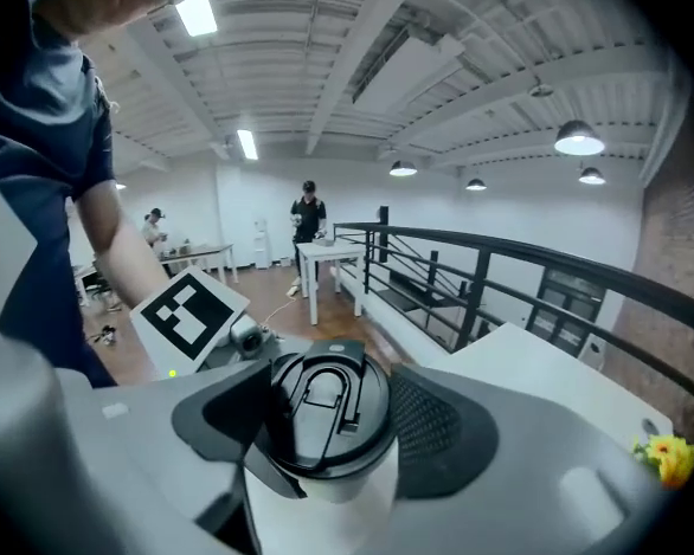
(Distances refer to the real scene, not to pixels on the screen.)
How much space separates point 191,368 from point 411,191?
206.74 inches

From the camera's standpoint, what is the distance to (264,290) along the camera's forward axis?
2.567 metres

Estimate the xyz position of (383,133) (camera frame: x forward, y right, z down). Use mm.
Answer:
(3063, 793, -2974)

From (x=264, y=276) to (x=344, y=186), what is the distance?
8.751 feet

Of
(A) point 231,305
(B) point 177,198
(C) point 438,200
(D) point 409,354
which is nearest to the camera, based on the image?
(A) point 231,305

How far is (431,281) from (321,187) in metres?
3.585

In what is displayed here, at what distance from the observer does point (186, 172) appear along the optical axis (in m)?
2.608

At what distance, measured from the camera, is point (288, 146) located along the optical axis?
3.201 m

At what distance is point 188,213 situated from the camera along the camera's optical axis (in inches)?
113.08

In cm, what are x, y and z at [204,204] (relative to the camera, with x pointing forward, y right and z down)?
(295.3, -301.0, -157.4)

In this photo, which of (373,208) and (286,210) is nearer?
(286,210)

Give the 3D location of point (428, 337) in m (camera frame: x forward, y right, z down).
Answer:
(1.409, 0.690, 0.509)

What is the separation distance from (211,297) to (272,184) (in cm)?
408.0

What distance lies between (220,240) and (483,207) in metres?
6.862

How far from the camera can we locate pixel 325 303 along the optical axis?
7.314 feet

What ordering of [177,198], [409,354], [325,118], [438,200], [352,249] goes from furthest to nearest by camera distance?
[438,200]
[177,198]
[325,118]
[352,249]
[409,354]

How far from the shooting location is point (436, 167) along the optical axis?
4255 mm

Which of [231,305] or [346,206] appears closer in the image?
[231,305]

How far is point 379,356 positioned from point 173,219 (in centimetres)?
467.3

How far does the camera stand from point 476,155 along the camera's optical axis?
3029 mm

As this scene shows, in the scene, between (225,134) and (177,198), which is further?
(177,198)

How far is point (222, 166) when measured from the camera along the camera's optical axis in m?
2.850

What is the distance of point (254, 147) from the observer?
2.149 m
